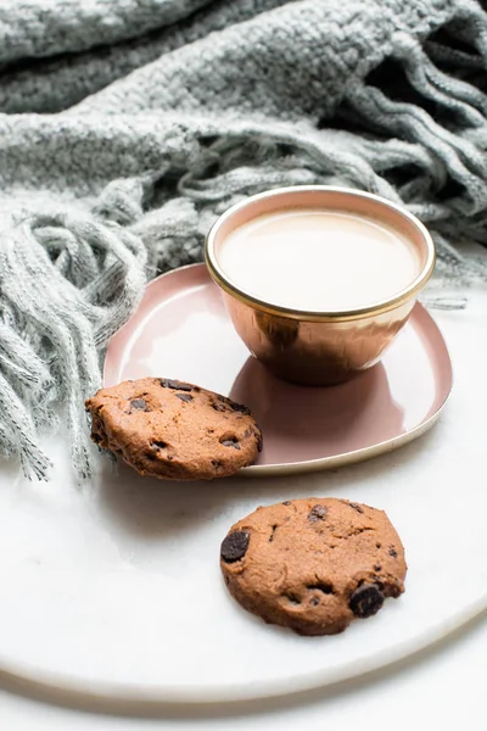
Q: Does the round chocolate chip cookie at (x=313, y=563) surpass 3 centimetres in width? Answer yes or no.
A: yes
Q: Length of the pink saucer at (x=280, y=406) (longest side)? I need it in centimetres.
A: 14.1 centimetres
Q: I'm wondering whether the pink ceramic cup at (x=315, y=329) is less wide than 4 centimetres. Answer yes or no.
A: no
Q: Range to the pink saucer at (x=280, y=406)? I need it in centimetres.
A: 53.5 centimetres
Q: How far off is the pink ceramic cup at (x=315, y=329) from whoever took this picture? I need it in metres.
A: 0.508 metres
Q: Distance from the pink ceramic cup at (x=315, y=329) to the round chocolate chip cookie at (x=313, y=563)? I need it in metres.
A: 0.097 metres
